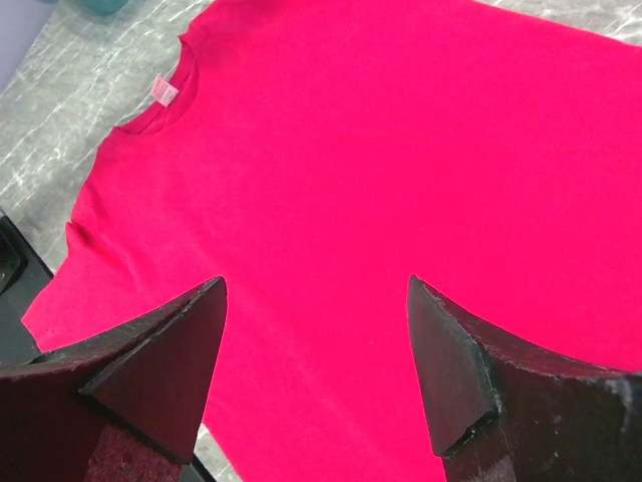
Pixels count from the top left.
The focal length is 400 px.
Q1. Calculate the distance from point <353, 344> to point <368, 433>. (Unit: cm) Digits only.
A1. 6.6

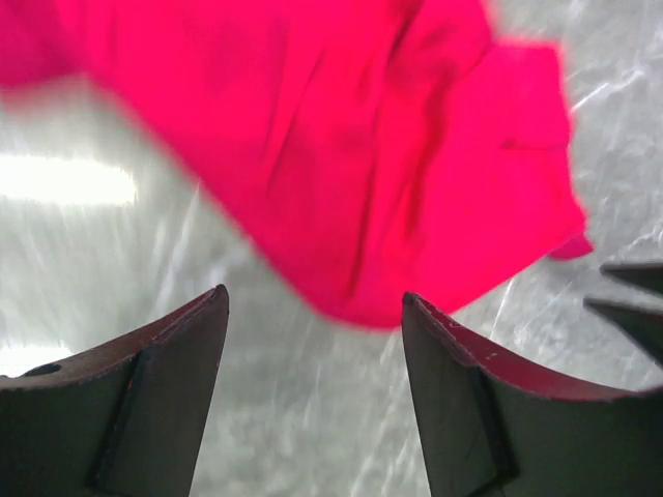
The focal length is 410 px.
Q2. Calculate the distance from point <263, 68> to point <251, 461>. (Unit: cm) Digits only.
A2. 27.1

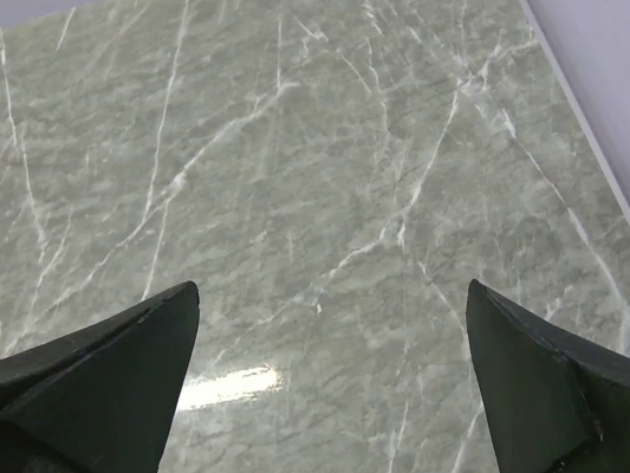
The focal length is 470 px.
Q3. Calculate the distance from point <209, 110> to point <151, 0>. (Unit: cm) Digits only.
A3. 18.2

